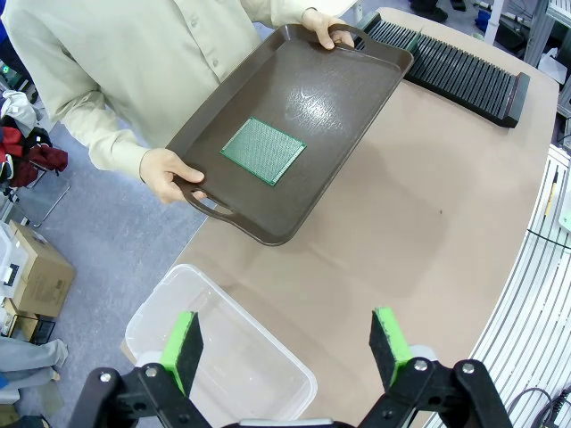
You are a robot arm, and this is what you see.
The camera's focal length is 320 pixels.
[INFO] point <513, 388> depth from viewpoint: 53 centimeters
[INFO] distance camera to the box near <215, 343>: 58 centimeters
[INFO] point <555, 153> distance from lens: 69 centimeters
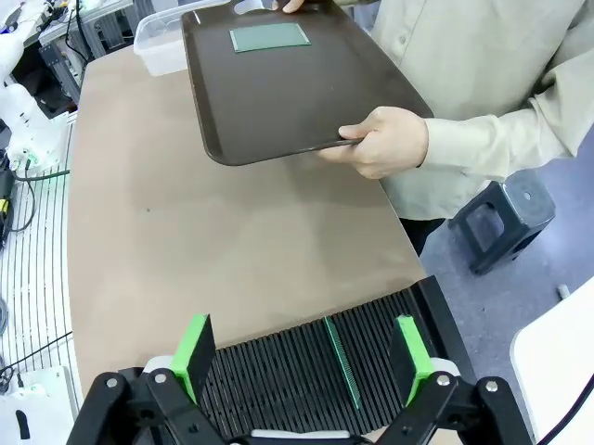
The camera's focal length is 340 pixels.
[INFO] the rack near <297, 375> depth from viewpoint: 43 centimeters
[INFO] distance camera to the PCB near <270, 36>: 48 centimeters
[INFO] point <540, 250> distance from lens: 143 centimeters
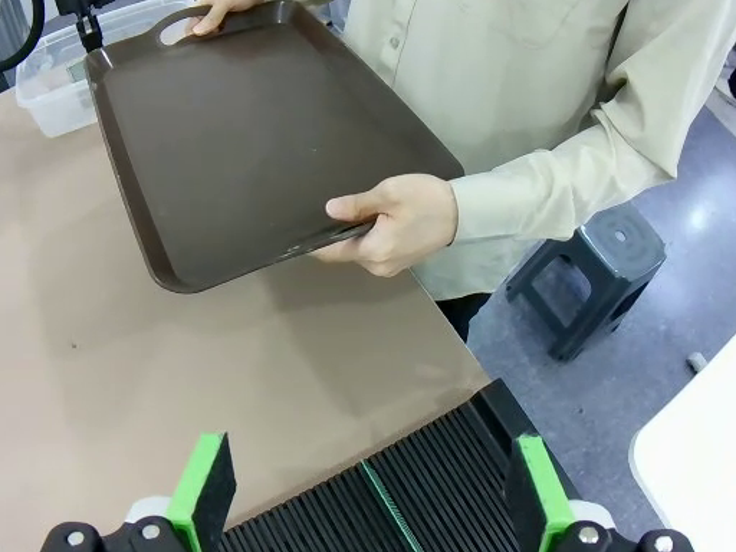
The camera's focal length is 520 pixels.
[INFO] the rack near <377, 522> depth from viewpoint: 46 centimeters
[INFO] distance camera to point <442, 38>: 48 centimeters
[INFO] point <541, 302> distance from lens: 161 centimeters
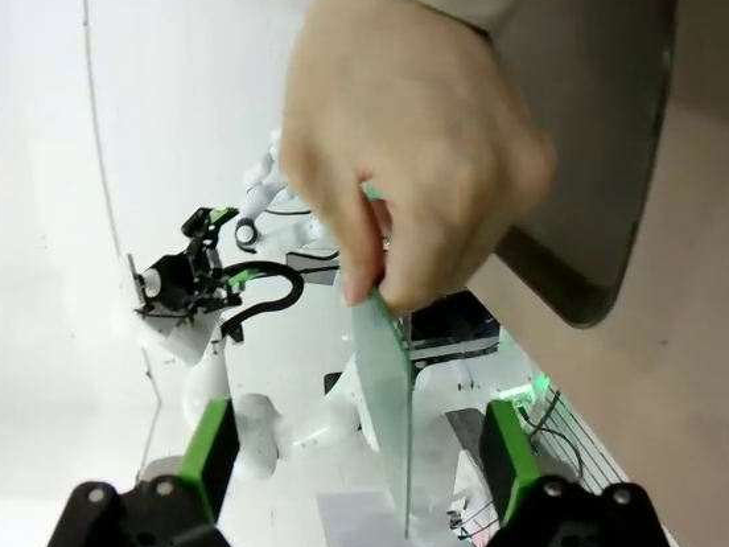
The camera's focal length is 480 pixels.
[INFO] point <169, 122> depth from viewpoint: 265 centimeters
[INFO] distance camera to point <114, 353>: 316 centimeters
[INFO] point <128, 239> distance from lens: 287 centimeters
